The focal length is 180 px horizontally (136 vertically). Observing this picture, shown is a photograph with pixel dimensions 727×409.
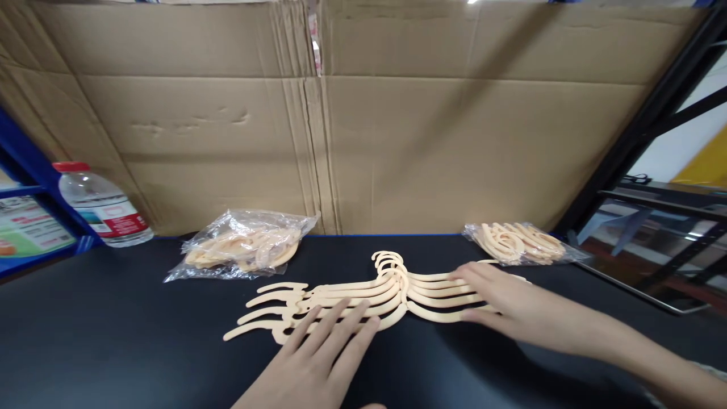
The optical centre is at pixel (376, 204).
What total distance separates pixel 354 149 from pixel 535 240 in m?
0.459

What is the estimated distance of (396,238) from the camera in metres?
0.500

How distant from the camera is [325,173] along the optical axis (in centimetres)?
38.9

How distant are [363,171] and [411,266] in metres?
0.320

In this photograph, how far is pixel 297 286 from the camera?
290 millimetres

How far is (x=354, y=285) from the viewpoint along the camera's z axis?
0.957 ft

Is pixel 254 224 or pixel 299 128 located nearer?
pixel 299 128

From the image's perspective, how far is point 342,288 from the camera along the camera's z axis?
0.286 m

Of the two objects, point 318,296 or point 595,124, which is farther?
point 595,124

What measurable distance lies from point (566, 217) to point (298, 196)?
707mm

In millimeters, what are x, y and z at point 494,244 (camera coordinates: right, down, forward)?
(256, 117, 393)

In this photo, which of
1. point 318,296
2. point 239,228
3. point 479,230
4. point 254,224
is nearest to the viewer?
point 318,296

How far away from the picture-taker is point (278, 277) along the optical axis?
313 mm

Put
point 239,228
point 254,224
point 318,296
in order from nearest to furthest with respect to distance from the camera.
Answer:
point 318,296 < point 239,228 < point 254,224

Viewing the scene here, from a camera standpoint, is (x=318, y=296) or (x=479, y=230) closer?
(x=318, y=296)

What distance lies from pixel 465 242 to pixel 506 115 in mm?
370

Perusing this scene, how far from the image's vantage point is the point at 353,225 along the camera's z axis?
18.00 inches

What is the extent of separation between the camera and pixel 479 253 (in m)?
0.421

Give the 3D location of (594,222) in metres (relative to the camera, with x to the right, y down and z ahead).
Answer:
(1.885, 0.213, 1.563)

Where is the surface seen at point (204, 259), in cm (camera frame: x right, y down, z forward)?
(-29.0, 12.5, 30.4)

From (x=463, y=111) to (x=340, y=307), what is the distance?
1.511ft

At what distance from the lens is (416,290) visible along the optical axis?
0.911 ft

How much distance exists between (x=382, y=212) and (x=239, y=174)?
1.127 ft
